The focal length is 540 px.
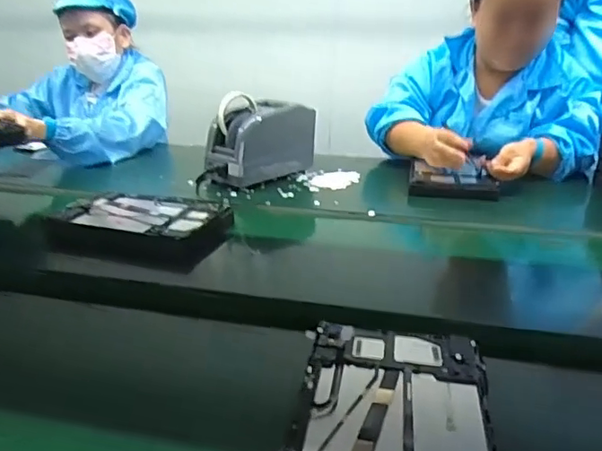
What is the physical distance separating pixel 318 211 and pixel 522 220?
435 mm

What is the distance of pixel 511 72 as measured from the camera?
1114 millimetres

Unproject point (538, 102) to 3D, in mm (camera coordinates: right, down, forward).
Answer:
(479, -246, 1086)

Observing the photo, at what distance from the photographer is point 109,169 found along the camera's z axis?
1.19m

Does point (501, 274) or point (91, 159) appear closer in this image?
point (91, 159)

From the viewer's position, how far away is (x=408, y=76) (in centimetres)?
119.8

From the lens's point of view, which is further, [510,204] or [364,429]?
[510,204]

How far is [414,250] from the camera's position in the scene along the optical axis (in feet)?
4.23

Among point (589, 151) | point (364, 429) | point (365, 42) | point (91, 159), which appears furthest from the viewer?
point (365, 42)

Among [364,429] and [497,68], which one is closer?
[364,429]

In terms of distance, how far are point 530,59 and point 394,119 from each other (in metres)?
0.29

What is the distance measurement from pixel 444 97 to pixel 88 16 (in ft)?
2.94

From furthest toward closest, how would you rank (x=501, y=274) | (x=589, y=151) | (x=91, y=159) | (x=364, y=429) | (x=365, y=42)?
(x=365, y=42), (x=501, y=274), (x=91, y=159), (x=589, y=151), (x=364, y=429)

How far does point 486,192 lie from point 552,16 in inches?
15.54

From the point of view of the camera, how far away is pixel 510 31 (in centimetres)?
103.1

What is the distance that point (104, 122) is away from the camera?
46.91 inches

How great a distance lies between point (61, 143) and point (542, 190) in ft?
3.22

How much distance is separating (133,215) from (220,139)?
24.7 cm

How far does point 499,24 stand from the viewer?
1029 mm

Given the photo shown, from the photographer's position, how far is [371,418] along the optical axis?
1.351 ft

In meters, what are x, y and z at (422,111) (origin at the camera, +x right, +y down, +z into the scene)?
(0.259, -0.242, 1.153)

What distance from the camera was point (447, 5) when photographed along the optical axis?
2.18 m

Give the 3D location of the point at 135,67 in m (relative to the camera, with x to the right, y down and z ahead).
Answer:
(-0.430, -0.411, 1.420)
